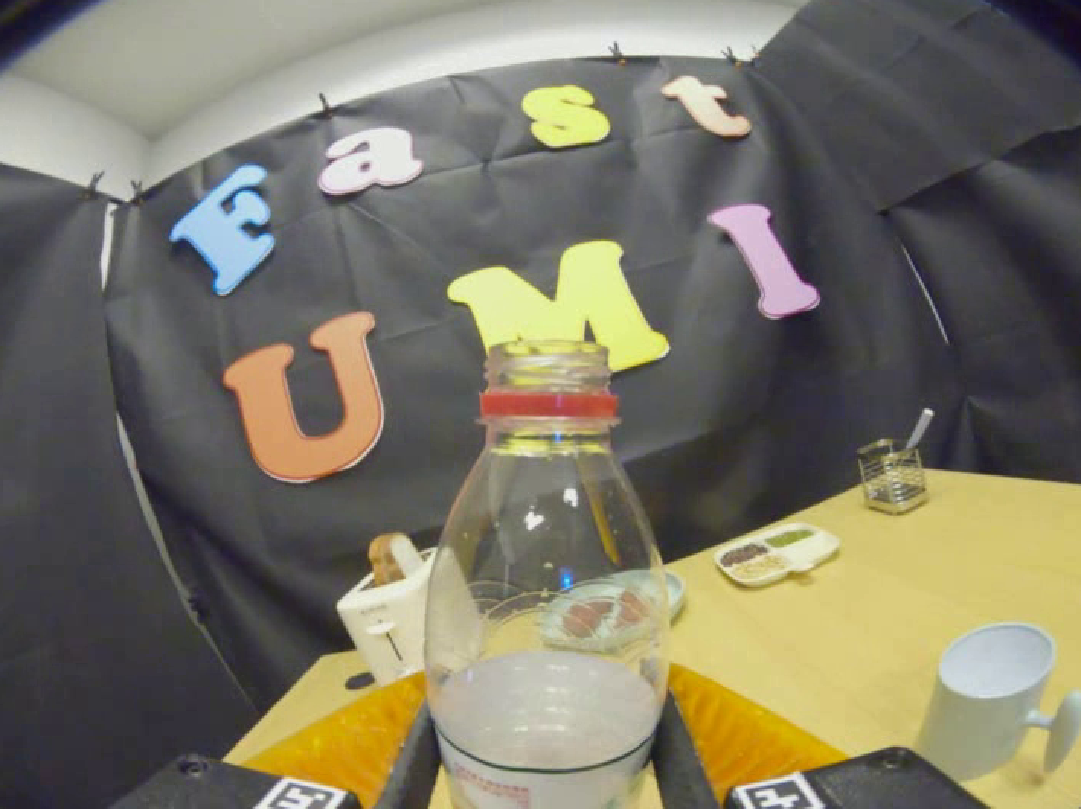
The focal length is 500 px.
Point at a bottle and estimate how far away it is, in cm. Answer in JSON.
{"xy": [545, 594], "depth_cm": 9.7}
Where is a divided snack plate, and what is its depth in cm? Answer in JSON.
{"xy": [795, 544], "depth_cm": 61.4}
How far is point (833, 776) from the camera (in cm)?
6.5
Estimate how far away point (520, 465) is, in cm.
10.3
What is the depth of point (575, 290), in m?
0.843
